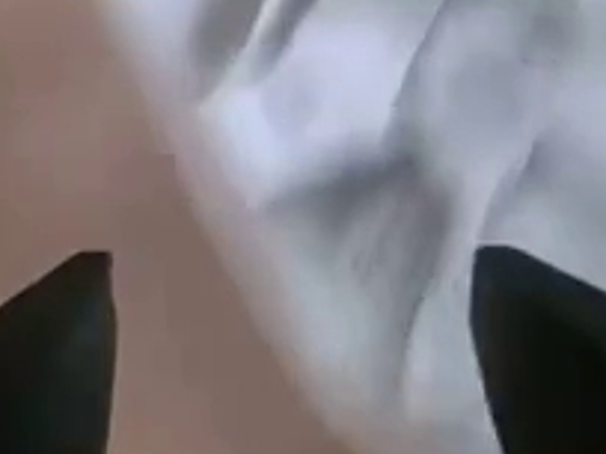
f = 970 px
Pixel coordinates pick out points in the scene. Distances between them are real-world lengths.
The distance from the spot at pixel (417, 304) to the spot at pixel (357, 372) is 2.1 centimeters.
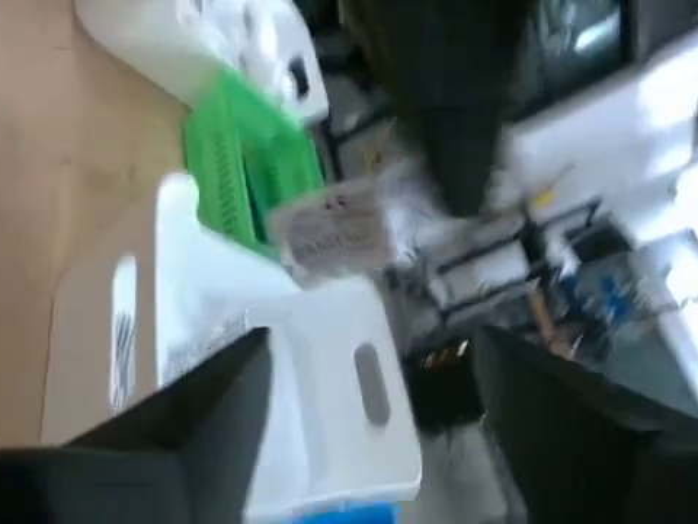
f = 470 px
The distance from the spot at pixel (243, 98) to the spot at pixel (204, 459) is 33.4 centimeters.
